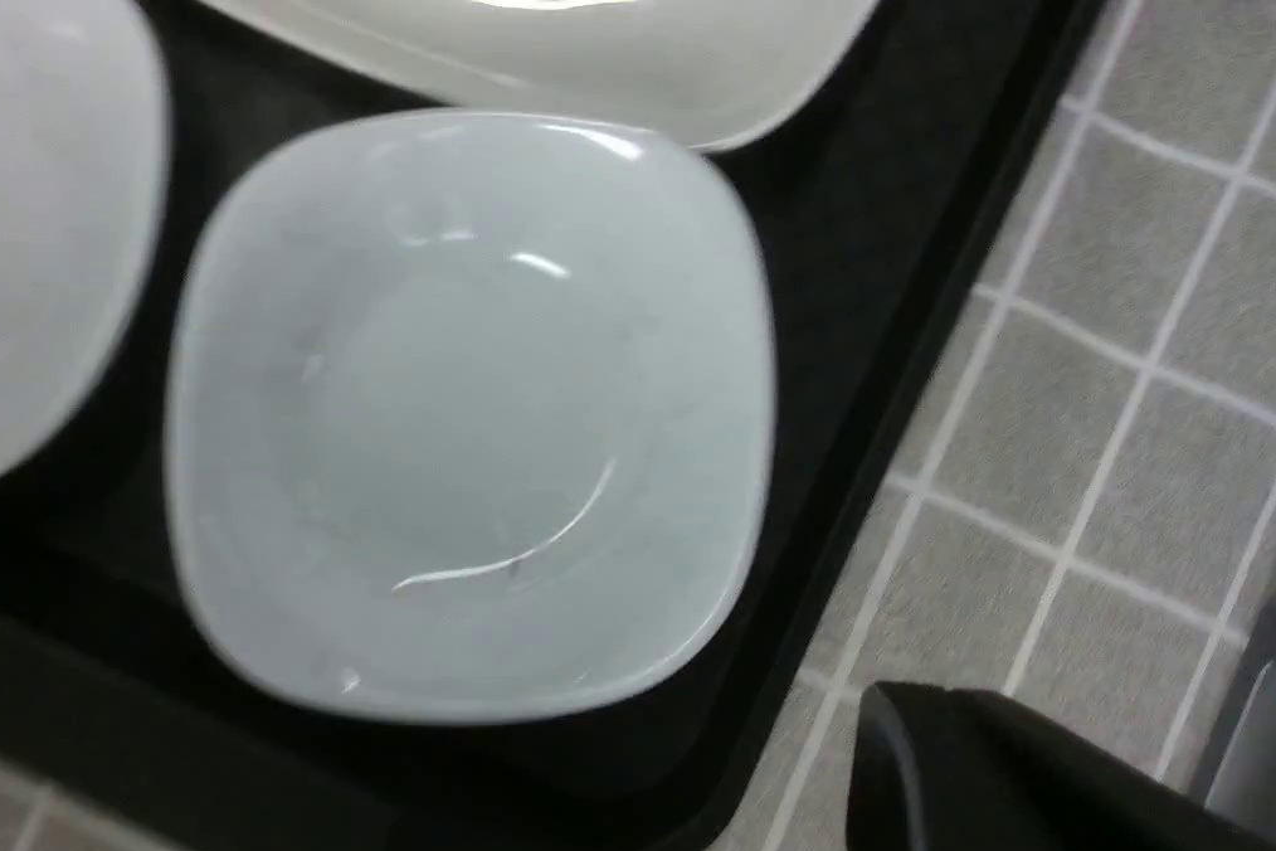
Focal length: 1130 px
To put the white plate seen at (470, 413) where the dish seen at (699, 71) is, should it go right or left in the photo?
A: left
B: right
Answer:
B
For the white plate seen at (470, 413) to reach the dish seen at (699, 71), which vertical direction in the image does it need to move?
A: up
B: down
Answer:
A
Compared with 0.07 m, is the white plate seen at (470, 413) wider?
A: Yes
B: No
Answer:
A
